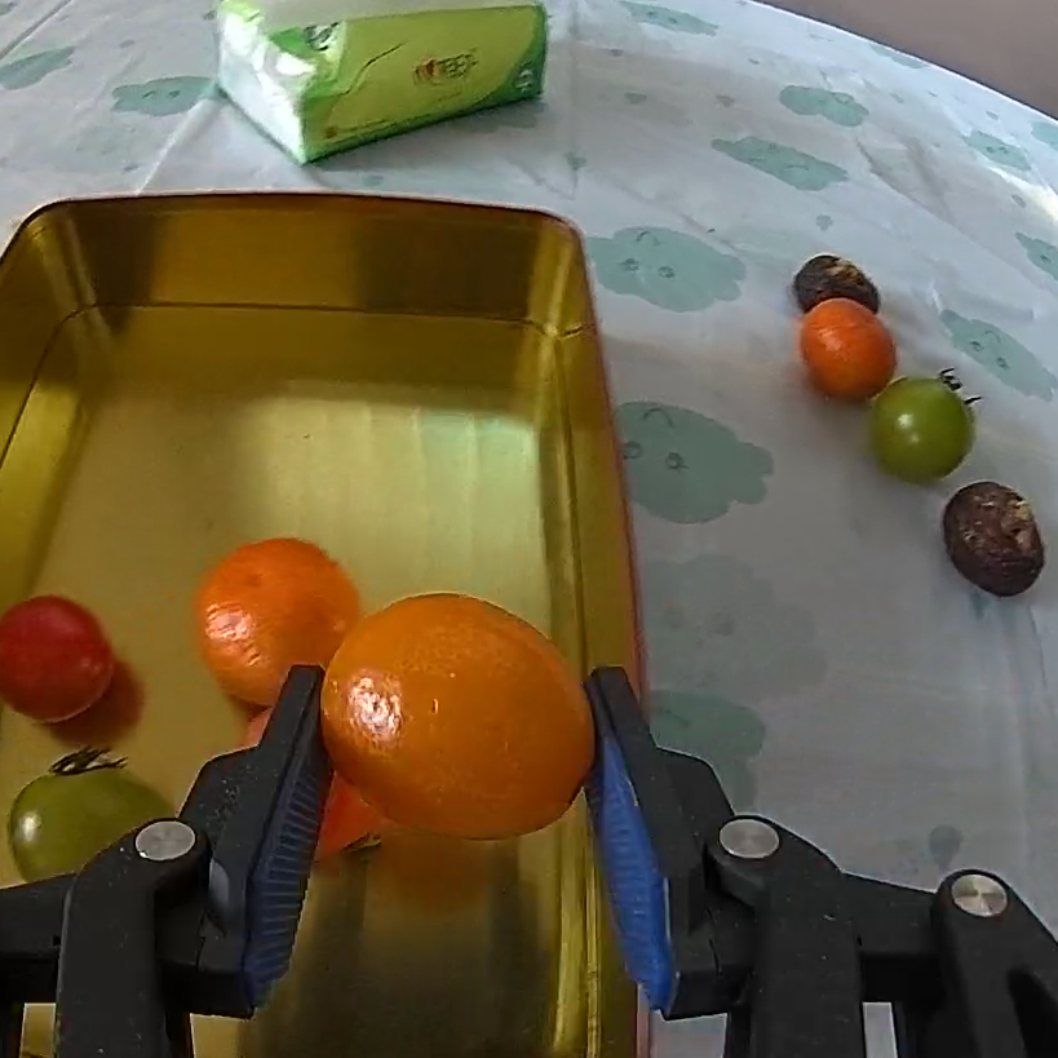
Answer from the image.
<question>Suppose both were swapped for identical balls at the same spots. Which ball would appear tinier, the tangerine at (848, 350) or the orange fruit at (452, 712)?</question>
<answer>The tangerine.</answer>
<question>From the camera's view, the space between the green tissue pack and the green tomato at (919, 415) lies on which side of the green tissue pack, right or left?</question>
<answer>Right.</answer>
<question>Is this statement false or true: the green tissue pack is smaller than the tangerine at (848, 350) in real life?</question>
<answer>False.</answer>
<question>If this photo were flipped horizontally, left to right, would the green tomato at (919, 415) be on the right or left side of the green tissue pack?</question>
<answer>Left.</answer>
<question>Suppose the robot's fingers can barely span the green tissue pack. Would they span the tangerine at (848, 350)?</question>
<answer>Yes.</answer>
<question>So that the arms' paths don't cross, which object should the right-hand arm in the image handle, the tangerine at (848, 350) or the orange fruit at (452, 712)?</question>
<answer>The tangerine.</answer>
